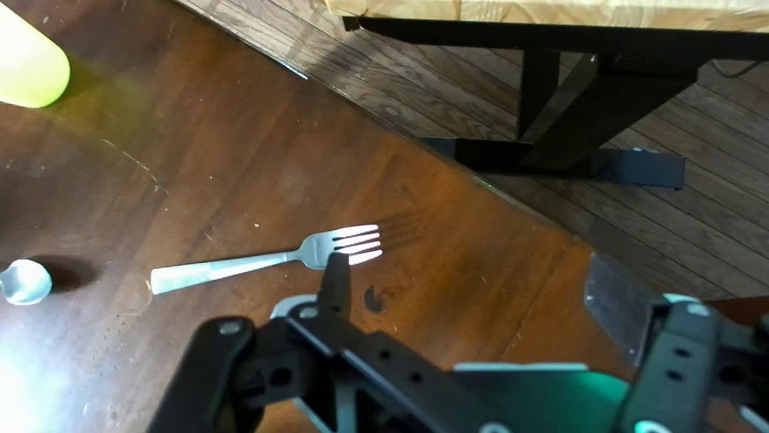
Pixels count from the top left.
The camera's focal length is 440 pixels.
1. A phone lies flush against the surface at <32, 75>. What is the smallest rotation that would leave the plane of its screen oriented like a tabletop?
75 deg
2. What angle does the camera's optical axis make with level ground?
79 deg
